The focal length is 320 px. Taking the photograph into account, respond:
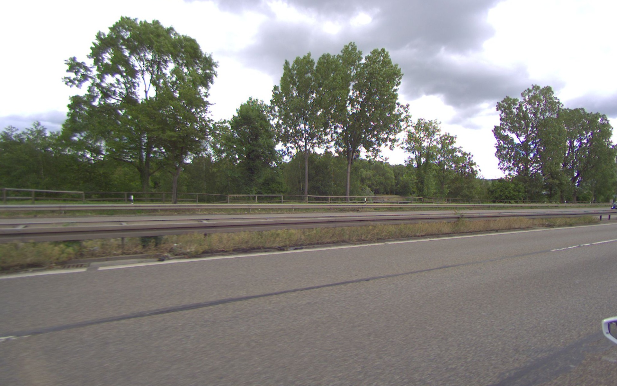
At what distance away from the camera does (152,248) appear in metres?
7.73

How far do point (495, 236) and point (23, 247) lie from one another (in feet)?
45.7

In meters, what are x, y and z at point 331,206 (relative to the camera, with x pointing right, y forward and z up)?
(1.94, 30.04, -1.05)

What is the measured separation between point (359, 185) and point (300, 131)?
54.5 ft

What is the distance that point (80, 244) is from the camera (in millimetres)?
7384

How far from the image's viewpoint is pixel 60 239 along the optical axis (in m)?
7.06

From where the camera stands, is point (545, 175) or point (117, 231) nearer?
point (117, 231)

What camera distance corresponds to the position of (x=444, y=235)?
39.8 feet

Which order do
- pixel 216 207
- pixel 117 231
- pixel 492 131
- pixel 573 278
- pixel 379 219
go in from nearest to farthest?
pixel 573 278 → pixel 117 231 → pixel 379 219 → pixel 216 207 → pixel 492 131

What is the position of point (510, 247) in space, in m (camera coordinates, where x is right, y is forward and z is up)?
(5.94, 9.41, -1.48)

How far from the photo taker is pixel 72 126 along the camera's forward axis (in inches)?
1004

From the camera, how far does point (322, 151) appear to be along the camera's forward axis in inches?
1807

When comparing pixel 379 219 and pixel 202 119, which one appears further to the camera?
pixel 202 119

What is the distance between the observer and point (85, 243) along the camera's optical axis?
728 centimetres

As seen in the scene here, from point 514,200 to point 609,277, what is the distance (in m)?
56.0

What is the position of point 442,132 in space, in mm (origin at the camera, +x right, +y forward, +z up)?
(21179, 50766, 9662)

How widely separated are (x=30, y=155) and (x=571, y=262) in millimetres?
35160

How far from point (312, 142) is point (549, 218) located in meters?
23.6

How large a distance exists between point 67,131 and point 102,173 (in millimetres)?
6384

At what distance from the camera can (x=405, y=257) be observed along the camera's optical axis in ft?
25.2

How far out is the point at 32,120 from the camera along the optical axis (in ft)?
91.1

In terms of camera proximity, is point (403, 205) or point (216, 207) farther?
point (403, 205)

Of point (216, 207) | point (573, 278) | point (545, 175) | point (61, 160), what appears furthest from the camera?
point (545, 175)
